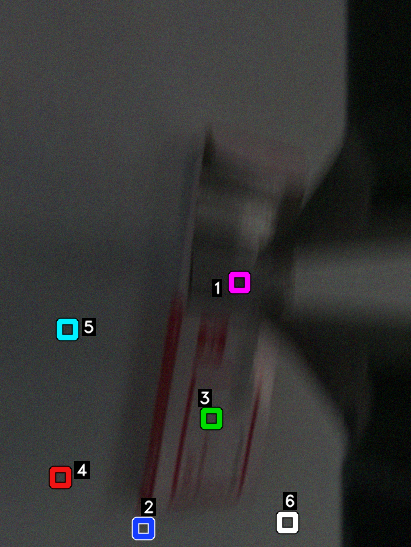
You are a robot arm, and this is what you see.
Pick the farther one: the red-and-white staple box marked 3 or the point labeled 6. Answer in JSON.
{"value": "point labeled 6"}
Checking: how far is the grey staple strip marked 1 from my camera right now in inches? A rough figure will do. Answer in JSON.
{"value_in": 6}
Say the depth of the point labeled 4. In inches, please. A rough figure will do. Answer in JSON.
{"value_in": 5}
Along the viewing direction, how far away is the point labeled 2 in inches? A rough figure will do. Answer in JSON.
{"value_in": 6}
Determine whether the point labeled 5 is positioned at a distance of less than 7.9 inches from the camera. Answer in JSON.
{"value": true}
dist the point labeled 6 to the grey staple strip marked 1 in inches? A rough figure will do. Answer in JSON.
{"value_in": 4}
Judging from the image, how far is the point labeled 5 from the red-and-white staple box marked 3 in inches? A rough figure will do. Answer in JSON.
{"value_in": 2}
